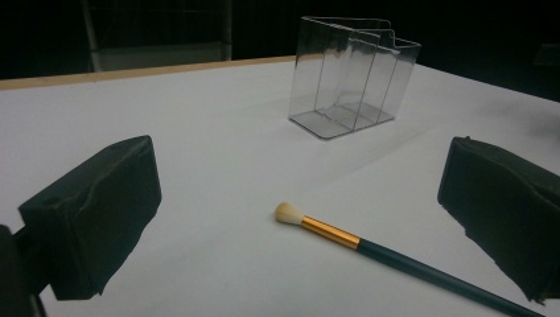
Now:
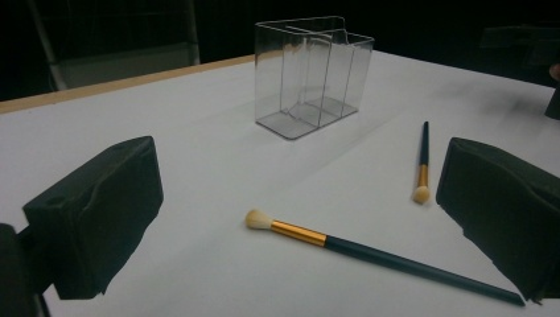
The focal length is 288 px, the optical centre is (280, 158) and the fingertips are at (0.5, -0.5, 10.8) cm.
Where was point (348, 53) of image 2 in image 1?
[392, 56]
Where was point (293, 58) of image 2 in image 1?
[335, 59]
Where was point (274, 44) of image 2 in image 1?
[316, 43]
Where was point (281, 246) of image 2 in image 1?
[310, 244]
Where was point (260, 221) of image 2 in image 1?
[291, 215]
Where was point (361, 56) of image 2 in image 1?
[405, 60]
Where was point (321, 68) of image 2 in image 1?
[363, 70]
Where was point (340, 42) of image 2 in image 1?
[386, 45]
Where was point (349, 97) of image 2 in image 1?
[387, 104]
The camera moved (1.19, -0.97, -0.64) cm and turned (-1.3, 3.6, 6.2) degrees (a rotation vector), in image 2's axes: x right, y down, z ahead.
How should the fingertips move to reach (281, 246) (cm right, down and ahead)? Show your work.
Match in image 1: (310, 244)
Lens distortion: small
Corrected for the turn = (310, 244) rotated by (1.3, -3.6, -6.2) degrees = (300, 234)
Disparity in x = 300 - 281 = 19 px
Pixels from centre = 300 - 280 = 20 px
Depth = (focal length · move right - pixels from centre · move ahead) / disparity = (288 · 1.19 - 20 · (-0.64)) / 19 = (342.72 - (-12.8)) / 19 = 355.52 / 19 = 18.7 cm
Right of the camera = (x - centre x) · depth / focal length = (281 - 280) · 18.7 / 288 = 0.1 cm
Down from the camera = (y - centre y) · depth / focal length = (246 - 158) · 18.7 / 288 = 5.7 cm
Offset = (right, down, depth) - fingertips = (0.1, 5.7, 18.7) - (0.5, -0.5, 10.8) = (-0.4, 6.2, 7.9) cm
Between the fingers? no
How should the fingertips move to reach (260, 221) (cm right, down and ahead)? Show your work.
Match in image 1: (291, 215)
Lens distortion: small
Corrected for the turn = (291, 215) rotated by (1.3, -3.6, -6.2) degrees = (279, 208)
Disparity in x = 279 - 260 = 19 px
Pixels from centre = 279 - 280 = -1 px
Depth = (focal length · move right - pixels from centre · move ahead) / disparity = (288 · 1.19 - (-1) · (-0.64)) / 19 = (342.72 - 0.64) / 19 = 342.08 / 19 = 18.0 cm
Right of the camera = (x - centre x) · depth / focal length = (260 - 280) · 18.0 / 288 = -1.2 cm
Down from the camera = (y - centre y) · depth / focal length = (221 - 158) · 18.0 / 288 = 3.9 cm
Offset = (right, down, depth) - fingertips = (-1.2, 3.9, 18.0) - (0.5, -0.5, 10.8) = (-1.7, 4.4, 7.2) cm
Between the fingers? no
